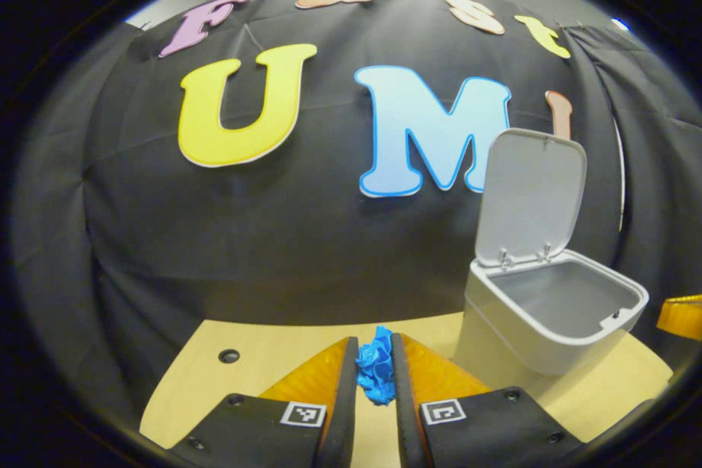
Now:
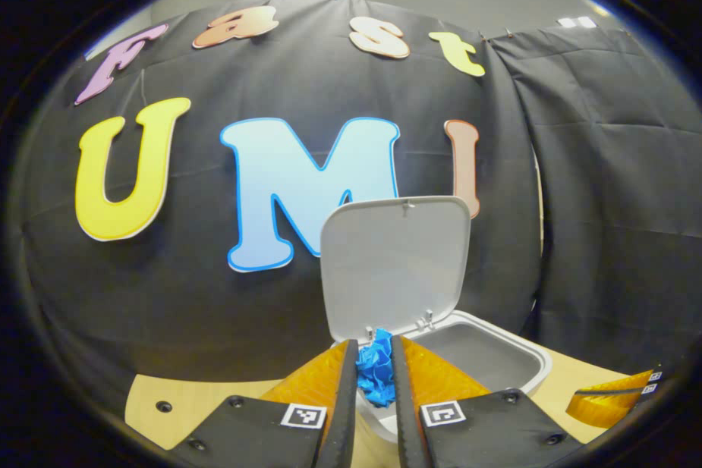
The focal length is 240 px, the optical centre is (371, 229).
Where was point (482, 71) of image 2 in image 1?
[568, 54]
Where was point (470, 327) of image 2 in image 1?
[577, 264]
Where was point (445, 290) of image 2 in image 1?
[562, 227]
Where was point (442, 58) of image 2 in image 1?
[531, 38]
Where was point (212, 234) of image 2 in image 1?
[339, 161]
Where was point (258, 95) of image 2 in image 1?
[381, 48]
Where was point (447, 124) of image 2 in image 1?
[547, 94]
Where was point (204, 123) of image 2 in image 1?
[330, 67]
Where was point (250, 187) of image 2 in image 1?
[386, 121]
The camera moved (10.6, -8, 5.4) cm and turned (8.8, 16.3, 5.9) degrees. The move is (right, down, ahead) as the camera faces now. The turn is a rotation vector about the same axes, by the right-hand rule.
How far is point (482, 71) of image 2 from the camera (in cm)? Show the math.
Match in image 1: (568, 54)
Lens distortion: too large to triangulate
Depth ≈ 68.0 cm
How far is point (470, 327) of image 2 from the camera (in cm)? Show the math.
Match in image 1: (577, 264)
Lens distortion: too large to triangulate
Depth ≈ 30.1 cm
